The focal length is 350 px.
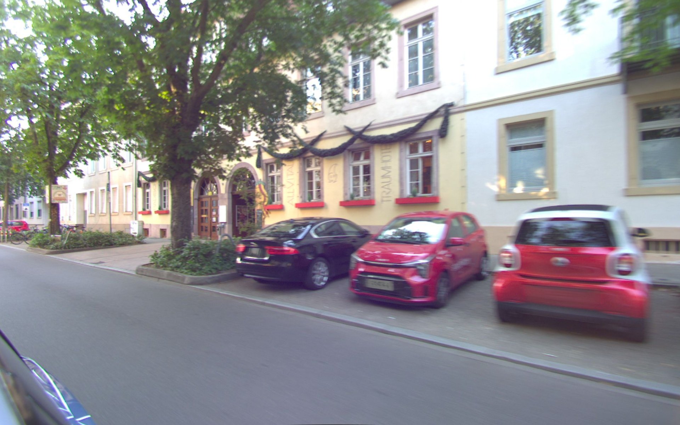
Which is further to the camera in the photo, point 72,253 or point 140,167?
point 140,167

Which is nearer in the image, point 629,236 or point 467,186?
point 629,236

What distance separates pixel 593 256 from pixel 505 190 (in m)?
6.30

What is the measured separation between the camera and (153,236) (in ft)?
76.3

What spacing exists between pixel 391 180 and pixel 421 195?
1.16 metres

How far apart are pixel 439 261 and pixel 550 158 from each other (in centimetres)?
600

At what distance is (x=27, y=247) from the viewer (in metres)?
20.4

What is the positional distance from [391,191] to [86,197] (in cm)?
3069

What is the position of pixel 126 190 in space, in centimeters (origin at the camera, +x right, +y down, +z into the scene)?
(-1557, -156, 2646)

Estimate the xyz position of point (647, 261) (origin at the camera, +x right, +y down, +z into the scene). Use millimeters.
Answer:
(3454, 538, 3903)

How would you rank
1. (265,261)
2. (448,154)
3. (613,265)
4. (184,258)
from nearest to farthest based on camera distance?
(613,265)
(265,261)
(184,258)
(448,154)

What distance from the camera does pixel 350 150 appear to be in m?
13.5

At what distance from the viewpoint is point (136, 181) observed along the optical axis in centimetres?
2505

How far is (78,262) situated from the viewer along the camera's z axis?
12818 millimetres

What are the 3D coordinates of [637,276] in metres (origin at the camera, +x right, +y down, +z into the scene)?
(3.31, 0.69, 3.86)

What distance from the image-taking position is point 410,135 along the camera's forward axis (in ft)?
38.8

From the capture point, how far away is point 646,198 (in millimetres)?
8100

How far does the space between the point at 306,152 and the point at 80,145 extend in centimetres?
1328

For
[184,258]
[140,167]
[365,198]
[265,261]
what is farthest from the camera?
[140,167]

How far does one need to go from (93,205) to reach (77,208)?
497 cm

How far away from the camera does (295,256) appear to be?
21.4 feet

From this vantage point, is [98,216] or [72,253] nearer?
[72,253]

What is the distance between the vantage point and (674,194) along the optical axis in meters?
7.81
